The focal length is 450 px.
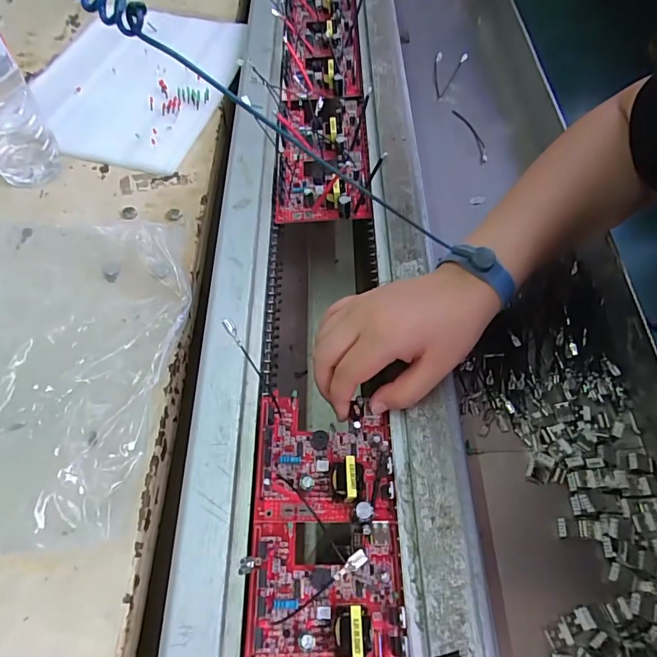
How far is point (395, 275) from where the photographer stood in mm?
387

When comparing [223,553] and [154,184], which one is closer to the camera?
[223,553]

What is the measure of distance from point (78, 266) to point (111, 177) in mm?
121

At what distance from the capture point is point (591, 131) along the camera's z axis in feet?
1.211

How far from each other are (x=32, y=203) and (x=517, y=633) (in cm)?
67.9

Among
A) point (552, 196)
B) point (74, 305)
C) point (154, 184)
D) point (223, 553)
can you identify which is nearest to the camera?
point (223, 553)

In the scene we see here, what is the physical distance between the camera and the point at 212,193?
0.493 m

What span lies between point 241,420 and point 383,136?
326 millimetres

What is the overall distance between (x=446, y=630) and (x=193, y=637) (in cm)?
14.8

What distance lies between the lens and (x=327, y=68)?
55.0 centimetres

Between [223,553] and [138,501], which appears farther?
[138,501]

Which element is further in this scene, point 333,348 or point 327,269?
point 327,269

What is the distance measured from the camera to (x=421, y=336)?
308 millimetres

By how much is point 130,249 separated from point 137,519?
0.239m

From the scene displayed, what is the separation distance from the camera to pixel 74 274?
1.381 ft

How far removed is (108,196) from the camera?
472 mm

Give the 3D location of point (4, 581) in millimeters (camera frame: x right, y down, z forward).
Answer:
(-210, 164, 293)

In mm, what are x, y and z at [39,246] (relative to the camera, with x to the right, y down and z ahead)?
(-276, -79, 433)

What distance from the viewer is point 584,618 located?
30.2 cm

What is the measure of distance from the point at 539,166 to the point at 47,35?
0.647m

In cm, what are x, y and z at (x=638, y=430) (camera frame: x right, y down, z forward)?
(25.0, 8.3, 36.5)

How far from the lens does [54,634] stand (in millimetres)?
281

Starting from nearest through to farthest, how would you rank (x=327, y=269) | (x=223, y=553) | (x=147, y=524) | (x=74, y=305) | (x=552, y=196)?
(x=223, y=553) < (x=147, y=524) < (x=552, y=196) < (x=74, y=305) < (x=327, y=269)
